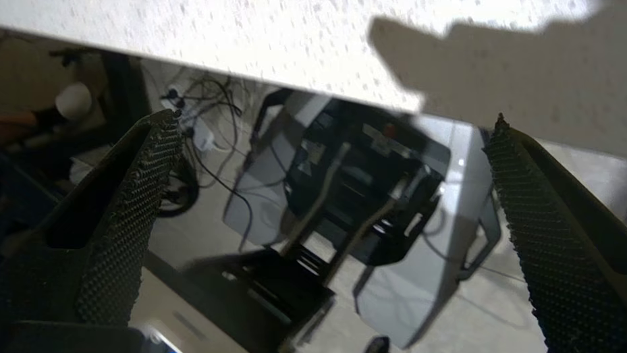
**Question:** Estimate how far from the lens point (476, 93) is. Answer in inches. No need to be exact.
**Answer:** about 9 inches

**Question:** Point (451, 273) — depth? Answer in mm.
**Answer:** about 922 millimetres

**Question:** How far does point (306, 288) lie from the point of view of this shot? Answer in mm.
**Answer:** about 839 millimetres

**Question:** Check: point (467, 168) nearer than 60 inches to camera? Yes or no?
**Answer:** yes

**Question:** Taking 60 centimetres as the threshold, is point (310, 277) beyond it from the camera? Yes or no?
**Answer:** yes

